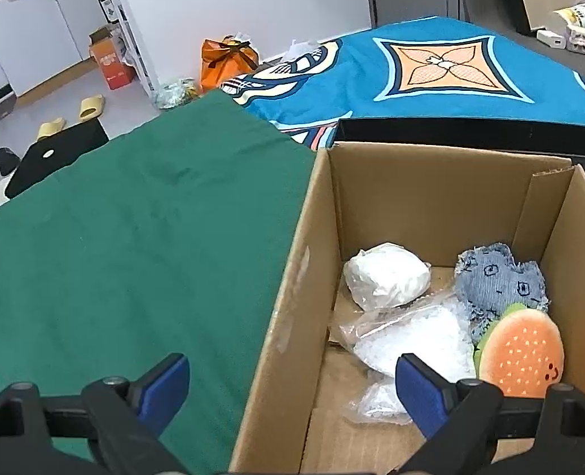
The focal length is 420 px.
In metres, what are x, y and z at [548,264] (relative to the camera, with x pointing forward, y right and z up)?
(0.229, 0.161, -0.015)

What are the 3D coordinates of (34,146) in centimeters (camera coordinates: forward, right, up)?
(111.7, -80.6, 29.5)

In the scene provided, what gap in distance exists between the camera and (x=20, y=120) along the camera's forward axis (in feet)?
6.49

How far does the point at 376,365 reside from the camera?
0.21 metres

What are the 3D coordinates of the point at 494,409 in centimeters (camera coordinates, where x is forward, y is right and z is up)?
(7.9, 4.5, -3.7)

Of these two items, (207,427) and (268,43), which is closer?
(207,427)

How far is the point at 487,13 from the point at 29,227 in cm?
80.6

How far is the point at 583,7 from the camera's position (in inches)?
22.30

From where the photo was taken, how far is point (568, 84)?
16.14 inches

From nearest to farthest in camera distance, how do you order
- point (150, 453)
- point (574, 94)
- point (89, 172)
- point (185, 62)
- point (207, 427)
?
point (150, 453)
point (207, 427)
point (574, 94)
point (89, 172)
point (185, 62)

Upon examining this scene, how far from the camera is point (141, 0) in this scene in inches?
45.96

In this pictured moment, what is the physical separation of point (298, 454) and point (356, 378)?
0.193 ft

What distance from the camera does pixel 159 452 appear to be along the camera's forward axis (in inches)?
2.58

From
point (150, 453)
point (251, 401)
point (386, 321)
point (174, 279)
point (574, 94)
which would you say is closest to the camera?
point (150, 453)

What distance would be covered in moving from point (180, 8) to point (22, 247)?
1142mm

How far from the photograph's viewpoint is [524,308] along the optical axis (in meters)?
0.20

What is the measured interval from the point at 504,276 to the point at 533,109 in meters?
0.27

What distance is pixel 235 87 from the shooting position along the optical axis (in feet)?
1.77

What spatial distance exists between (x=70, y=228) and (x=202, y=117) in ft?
0.70

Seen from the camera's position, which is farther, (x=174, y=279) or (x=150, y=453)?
(x=174, y=279)

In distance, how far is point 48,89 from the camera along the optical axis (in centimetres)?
211.9

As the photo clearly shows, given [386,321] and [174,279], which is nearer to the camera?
[386,321]

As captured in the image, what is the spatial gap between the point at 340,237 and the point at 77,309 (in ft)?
0.78
